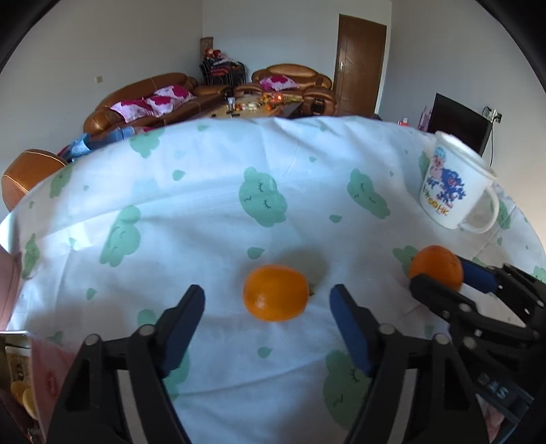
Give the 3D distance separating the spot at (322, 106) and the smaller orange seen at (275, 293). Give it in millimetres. I'd say 3087 mm.
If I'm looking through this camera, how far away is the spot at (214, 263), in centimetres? It's about 15 cm away.
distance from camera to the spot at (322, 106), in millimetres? Estimated at 2474 mm.
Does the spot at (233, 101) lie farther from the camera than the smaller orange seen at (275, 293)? yes
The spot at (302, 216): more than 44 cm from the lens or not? no
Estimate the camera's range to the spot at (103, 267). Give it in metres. Depth: 0.15 m.
